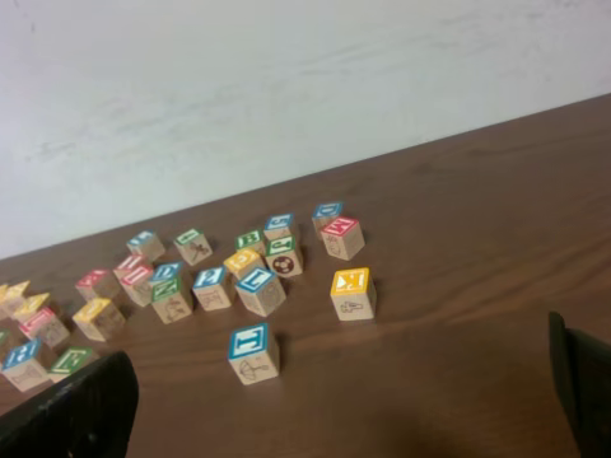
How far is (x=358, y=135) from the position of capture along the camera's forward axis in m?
0.590

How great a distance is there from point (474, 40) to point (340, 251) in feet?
1.098

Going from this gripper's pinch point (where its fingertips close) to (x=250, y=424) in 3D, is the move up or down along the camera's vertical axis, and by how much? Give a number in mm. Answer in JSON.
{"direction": "down", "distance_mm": 103}

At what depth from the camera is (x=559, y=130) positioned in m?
0.502

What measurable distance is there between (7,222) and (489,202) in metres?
0.723

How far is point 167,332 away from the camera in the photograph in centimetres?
41.1

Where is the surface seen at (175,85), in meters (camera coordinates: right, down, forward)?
(-0.175, -0.193, 0.566)

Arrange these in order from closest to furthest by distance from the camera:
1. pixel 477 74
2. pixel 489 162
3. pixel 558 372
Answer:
pixel 558 372 < pixel 489 162 < pixel 477 74

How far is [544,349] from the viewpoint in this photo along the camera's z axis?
264 mm

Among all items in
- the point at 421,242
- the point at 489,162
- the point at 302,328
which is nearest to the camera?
the point at 302,328

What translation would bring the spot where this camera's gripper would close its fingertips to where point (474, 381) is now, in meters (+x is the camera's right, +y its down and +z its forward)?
(0.105, 0.065, 0.168)

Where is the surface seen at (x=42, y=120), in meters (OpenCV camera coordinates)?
(-0.367, -0.153, 0.599)

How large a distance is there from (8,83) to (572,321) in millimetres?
706

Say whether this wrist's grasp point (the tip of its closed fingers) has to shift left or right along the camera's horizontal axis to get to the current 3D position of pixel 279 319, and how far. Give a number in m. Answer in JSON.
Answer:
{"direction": "left", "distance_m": 0.029}

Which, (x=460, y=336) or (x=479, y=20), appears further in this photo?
(x=479, y=20)

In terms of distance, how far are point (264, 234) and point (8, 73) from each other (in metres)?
0.422

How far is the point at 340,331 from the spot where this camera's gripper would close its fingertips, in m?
0.250

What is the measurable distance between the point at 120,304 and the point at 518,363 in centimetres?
41.2

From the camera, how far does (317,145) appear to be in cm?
60.1

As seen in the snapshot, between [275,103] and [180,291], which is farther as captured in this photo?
[275,103]

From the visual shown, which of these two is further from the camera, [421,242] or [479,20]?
[479,20]

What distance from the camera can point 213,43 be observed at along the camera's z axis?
53.5cm

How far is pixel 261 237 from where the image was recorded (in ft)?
1.478

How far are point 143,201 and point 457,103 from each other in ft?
1.615

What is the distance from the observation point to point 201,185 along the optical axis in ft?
2.106

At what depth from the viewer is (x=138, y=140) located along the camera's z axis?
0.609 metres

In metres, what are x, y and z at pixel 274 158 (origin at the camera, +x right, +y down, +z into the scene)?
(-0.045, -0.104, 0.614)
